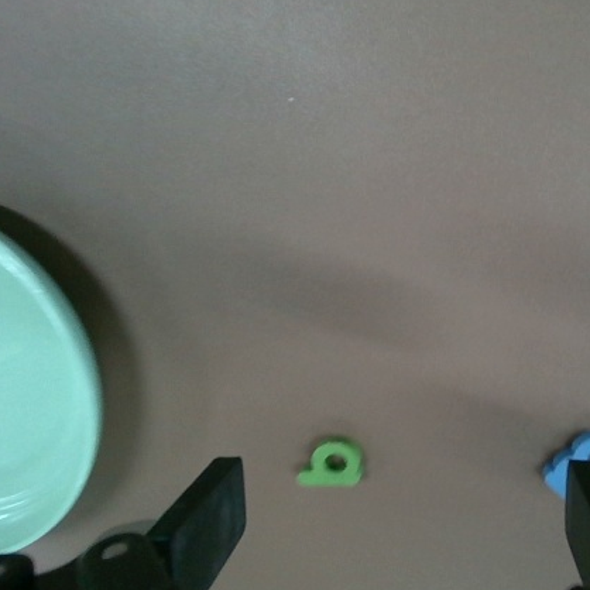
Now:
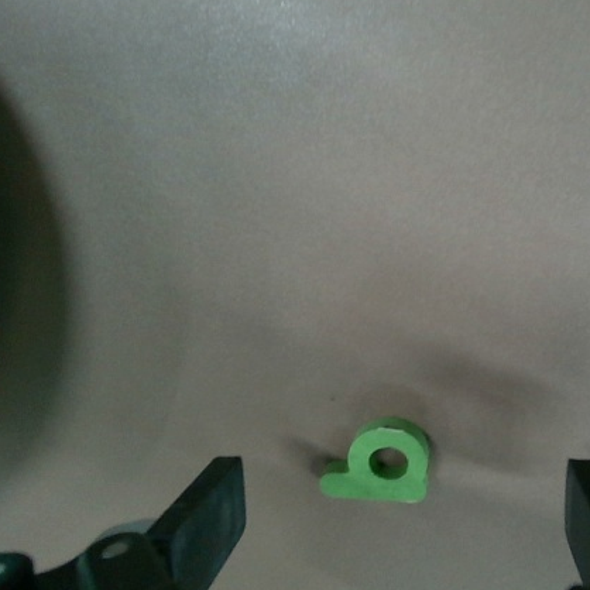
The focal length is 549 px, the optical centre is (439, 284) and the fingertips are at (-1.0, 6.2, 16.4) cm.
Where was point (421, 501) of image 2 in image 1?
[357, 484]
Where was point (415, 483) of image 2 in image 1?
[352, 473]
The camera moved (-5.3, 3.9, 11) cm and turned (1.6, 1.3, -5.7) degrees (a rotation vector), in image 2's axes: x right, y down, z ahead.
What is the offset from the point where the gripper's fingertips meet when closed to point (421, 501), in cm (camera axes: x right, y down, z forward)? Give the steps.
Match in image 1: (357, 484)
Lens distortion: small
Without the rotation = (357, 484) rotated by (-1.6, -1.3, 5.7) degrees = (323, 492)
Shift in x = 323 - 421 = -98 px
Pixels from centre = 323 - 439 = -116 px
Depth = (focal length · move right - pixels from centre · move ahead) / shift = (549 · (-5.3) - (-116) · 11) / (-98) = (-2909.7 - (-1276)) / (-98) = -1633.7 / (-98) = 16.7 cm
Right of the camera = (x - centre x) · depth / focal length = (421 - 439) · 16.7 / 549 = -0.5 cm
Down from the camera = (y - centre y) · depth / focal length = (501 - 284) · 16.7 / 549 = 6.6 cm
From the fingertips = (right, down, depth) - fingertips = (-0.5, 6.6, 16.7) - (-1.0, 6.2, 16.4) = (0.5, 0.4, 0.3) cm
Is that point where the fingertips would close? yes
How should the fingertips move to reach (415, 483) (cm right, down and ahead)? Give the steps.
Match in image 1: (352, 473)
Lens distortion: small
Without the rotation = (352, 473) rotated by (-1.6, -1.3, 5.7) degrees = (319, 481)
Shift in x = 319 - 415 = -96 px
Pixels from centre = 319 - 439 = -120 px
Depth = (focal length · move right - pixels from centre · move ahead) / shift = (549 · (-5.3) - (-120) · 11) / (-96) = (-2909.7 - (-1320)) / (-96) = -1589.7 / (-96) = 16.6 cm
Right of the camera = (x - centre x) · depth / focal length = (415 - 439) · 16.6 / 549 = -0.7 cm
Down from the camera = (y - centre y) · depth / focal length = (483 - 284) · 16.6 / 549 = 6.0 cm
From the fingertips = (right, down, depth) - fingertips = (-0.7, 6.0, 16.6) - (-1.0, 6.2, 16.4) = (0.3, -0.2, 0.2) cm
Is that point where the fingertips would close? yes
